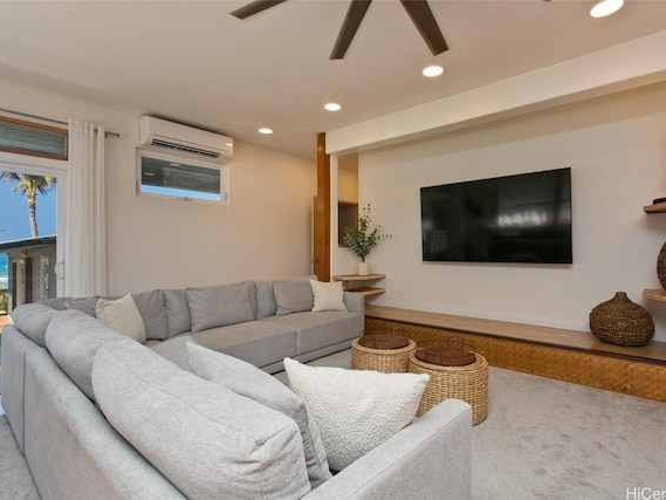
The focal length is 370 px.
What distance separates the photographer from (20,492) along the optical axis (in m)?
1.82

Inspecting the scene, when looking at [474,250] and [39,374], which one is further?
[474,250]

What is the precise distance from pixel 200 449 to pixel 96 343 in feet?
2.86

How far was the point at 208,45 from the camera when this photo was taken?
271 centimetres

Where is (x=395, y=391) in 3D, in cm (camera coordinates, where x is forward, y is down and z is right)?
(107, 41, 18)

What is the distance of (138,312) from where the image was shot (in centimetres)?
289

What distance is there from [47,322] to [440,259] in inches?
143

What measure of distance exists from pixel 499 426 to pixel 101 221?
3.88 m

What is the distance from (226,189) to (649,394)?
475 cm

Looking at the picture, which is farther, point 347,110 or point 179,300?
point 347,110

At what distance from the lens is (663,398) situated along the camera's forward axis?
2520mm

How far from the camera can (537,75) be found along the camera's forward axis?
3.02 meters

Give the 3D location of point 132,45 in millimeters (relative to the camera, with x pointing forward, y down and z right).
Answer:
(2723, -1465, -1426)

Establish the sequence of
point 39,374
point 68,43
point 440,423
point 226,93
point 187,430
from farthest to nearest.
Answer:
point 226,93, point 68,43, point 39,374, point 440,423, point 187,430

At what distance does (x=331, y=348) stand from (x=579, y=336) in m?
2.25

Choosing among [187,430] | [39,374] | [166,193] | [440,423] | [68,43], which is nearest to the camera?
[187,430]

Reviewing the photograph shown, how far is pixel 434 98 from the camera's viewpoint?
362 centimetres

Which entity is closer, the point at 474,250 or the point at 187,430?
the point at 187,430

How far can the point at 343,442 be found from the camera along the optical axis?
1054 millimetres

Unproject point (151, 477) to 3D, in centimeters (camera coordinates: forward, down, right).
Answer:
(84, 50, -40)

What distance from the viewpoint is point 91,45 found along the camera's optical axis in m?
2.72

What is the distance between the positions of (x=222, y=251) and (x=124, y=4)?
9.90 feet

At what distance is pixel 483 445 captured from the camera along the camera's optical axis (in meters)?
2.06
